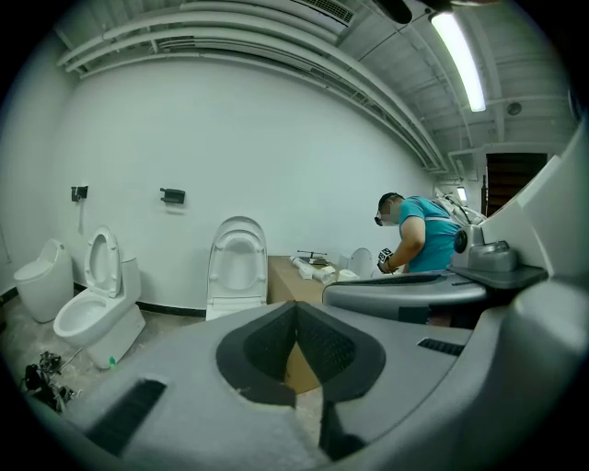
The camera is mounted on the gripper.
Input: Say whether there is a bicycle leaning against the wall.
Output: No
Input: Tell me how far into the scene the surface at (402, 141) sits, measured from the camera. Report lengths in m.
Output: Roughly 1.84 metres
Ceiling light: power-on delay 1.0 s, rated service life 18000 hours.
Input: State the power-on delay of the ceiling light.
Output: The ceiling light's power-on delay is 1.0 s.
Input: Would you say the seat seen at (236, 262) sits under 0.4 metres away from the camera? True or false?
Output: False
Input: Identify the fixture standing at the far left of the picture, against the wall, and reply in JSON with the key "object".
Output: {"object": "toilet"}
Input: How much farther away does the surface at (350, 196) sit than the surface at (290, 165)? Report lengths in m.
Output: Roughly 0.29 metres
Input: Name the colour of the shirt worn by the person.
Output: Teal blue
